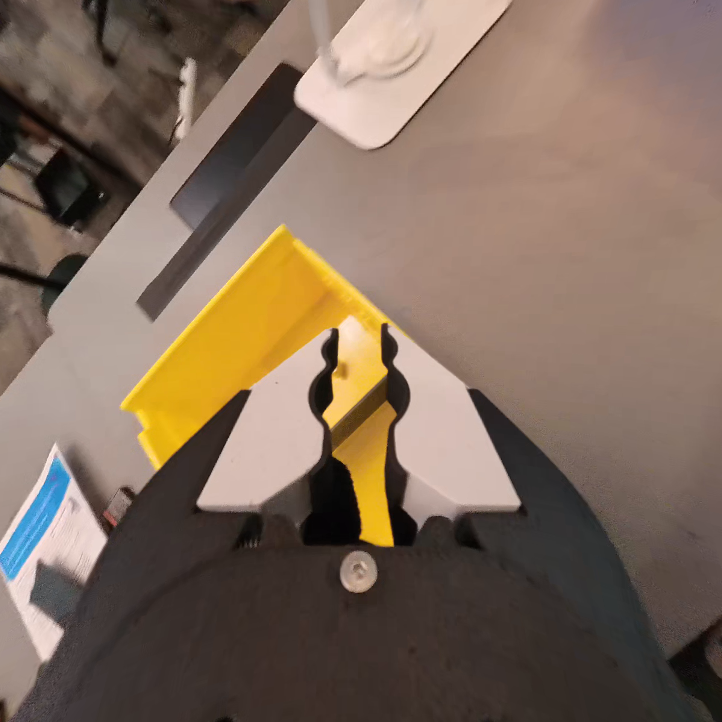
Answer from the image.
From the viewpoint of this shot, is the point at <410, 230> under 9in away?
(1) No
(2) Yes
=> (1)
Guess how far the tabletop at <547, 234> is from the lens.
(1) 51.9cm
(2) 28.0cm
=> (2)
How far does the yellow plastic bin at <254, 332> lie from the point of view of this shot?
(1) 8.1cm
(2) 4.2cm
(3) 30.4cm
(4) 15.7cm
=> (3)
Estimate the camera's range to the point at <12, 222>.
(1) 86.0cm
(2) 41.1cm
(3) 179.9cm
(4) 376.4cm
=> (3)
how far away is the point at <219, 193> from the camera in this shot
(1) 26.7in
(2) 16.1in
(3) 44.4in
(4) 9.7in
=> (2)
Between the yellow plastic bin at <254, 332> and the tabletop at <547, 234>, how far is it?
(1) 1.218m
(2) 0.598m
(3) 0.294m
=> (3)
